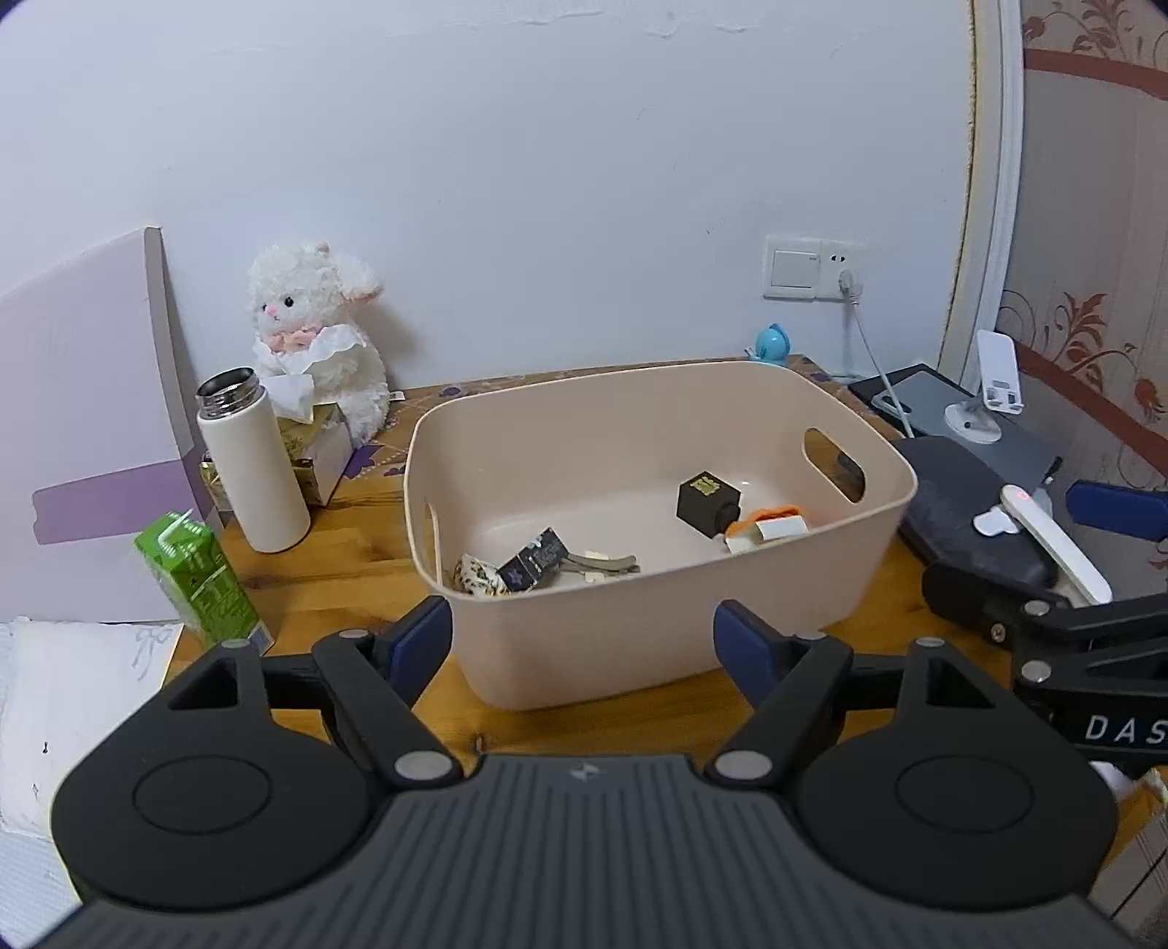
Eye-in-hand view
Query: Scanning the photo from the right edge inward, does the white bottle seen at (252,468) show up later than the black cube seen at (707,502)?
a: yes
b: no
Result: a
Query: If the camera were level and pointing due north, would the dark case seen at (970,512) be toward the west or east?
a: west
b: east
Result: b
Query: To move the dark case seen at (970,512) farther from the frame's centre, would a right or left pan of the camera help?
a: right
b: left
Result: b
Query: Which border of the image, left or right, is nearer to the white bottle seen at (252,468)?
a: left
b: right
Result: a
